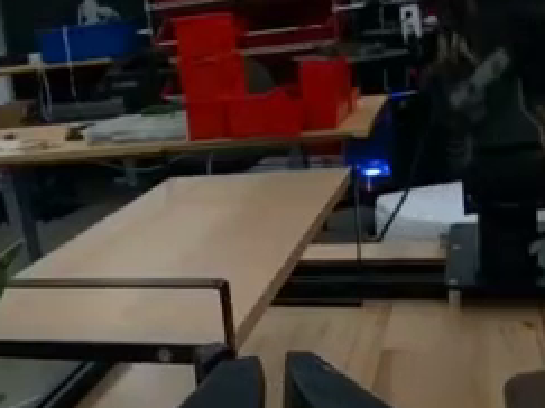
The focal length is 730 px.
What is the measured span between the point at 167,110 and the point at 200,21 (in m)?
0.622

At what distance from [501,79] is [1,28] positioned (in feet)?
15.986

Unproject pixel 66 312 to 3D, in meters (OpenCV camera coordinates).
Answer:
(-0.125, 0.066, 0.427)

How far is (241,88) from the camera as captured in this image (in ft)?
7.812

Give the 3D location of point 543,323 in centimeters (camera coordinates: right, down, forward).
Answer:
(25.4, 11.4, 69.5)

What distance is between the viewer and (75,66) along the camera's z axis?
4.059 m

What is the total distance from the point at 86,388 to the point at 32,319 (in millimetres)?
258

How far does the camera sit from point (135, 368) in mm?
688

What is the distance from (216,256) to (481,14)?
24.3 centimetres

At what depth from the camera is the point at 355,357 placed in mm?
672

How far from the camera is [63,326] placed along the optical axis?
1.340 ft

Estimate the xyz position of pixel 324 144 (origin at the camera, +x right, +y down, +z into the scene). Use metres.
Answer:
(0.162, -0.190, 2.421)

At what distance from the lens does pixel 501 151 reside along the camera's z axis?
2.353 ft

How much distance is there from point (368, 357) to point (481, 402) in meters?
0.124

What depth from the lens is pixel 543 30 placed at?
19.18 inches

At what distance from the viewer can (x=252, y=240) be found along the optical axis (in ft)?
1.748

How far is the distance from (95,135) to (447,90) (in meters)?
2.296

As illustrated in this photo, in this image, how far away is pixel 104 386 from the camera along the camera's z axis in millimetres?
657
